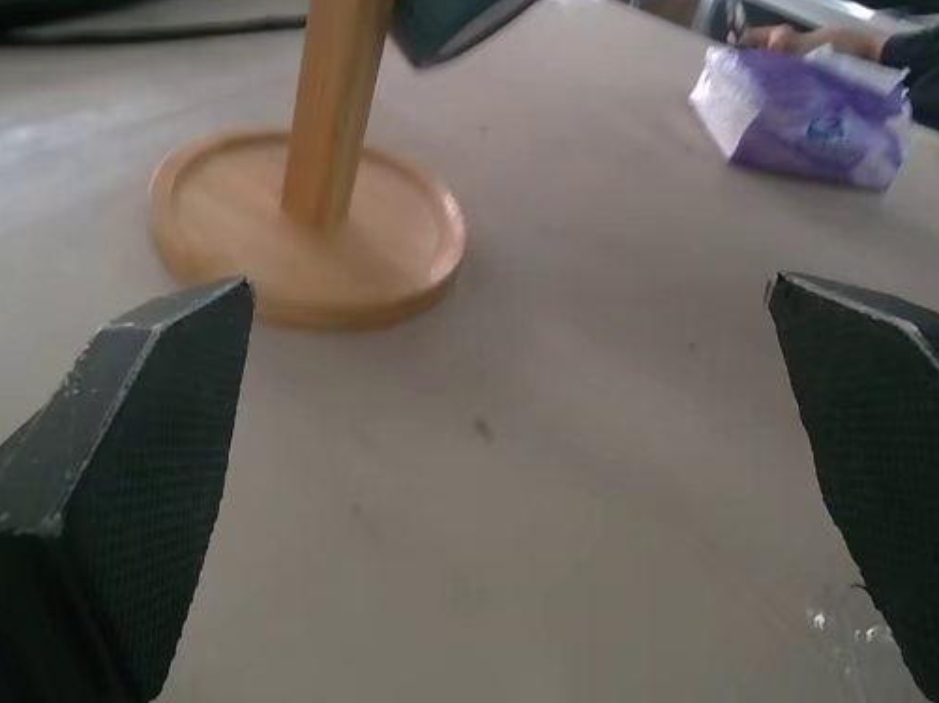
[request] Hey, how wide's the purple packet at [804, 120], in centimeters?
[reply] Probably around 7.8 centimeters.
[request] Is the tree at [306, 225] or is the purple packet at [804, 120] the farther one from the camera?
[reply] The purple packet is more distant.
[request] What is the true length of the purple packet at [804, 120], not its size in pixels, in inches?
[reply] Roughly 5.5 inches.
